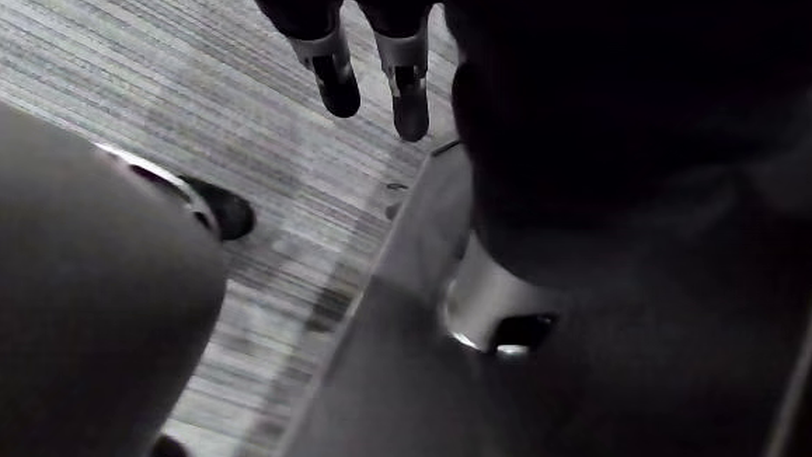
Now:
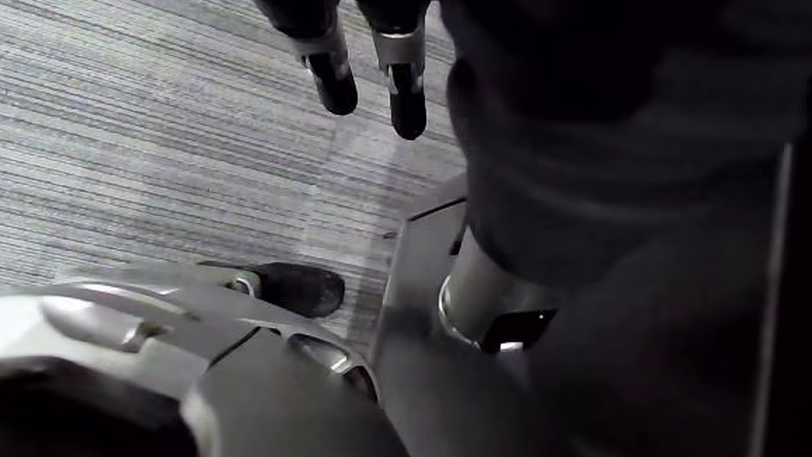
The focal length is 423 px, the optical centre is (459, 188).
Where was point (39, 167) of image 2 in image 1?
[66, 37]
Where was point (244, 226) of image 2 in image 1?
[256, 143]
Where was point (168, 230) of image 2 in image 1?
[181, 130]
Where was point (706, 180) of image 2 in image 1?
on the gripper
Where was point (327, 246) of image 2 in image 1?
[332, 182]
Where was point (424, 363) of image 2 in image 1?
[449, 258]
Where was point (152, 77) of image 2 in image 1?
out of view
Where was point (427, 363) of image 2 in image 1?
[452, 258]
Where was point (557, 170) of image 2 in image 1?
on the gripper
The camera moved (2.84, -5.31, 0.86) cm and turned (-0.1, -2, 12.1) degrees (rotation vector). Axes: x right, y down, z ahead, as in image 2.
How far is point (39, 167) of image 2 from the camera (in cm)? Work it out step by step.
Match in image 1: (66, 37)
Lens distortion: small
With the camera's turn undone = (66, 37) rotated by (0.1, 2, -12.1) degrees = (70, 123)
Disparity in y = 123 - 167 = -44 px
Pixels from centre = 123 - 188 = -65 px
Depth = (focal length * move down - pixels from centre * move ahead) / disparity = (423 * (-5.31) - (-65) * 0.86) / (-44) = (-2246.13 - (-55.9)) / (-44) = -2190.23 / (-44) = 49.8 cm
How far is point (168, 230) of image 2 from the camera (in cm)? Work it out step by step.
Match in image 1: (181, 130)
Lens distortion: small
With the camera's turn undone = (181, 130) rotated by (0.1, 2, -12.1) degrees = (196, 187)
Disparity in y = 187 - 230 = -43 px
Pixels from centre = 187 - 188 = -1 px
Depth = (focal length * move down - pixels from centre * move ahead) / disparity = (423 * (-5.31) - (-1) * 0.86) / (-43) = (-2246.13 - (-0.86)) / (-43) = -2245.27 / (-43) = 52.2 cm
